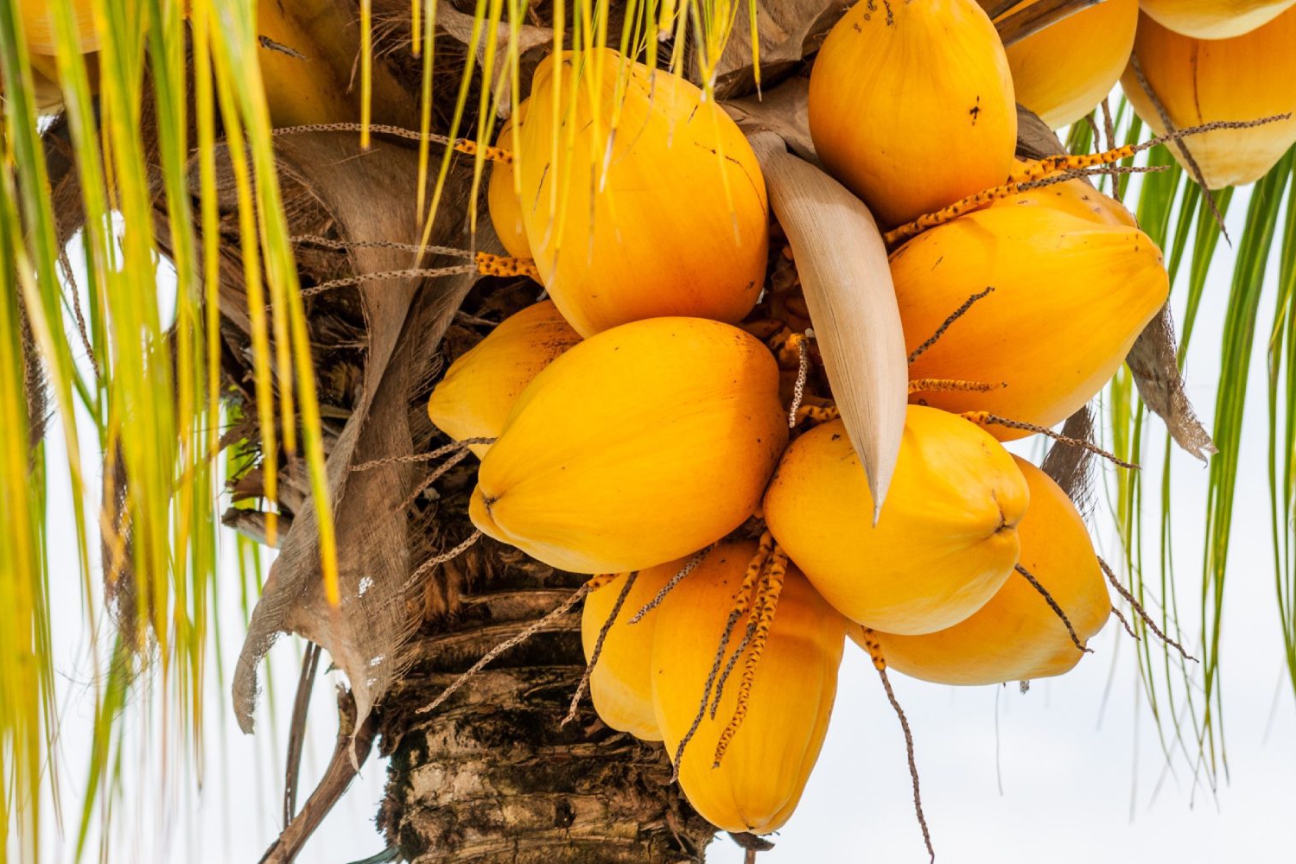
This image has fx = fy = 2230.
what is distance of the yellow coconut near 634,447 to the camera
1.51 m
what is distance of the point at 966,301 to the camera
1.56 m
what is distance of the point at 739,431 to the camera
1.53 m
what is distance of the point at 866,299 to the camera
1.49 m
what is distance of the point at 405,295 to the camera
1.83 m
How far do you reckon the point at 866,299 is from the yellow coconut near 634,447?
0.18 m
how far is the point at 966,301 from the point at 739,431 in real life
0.19 m
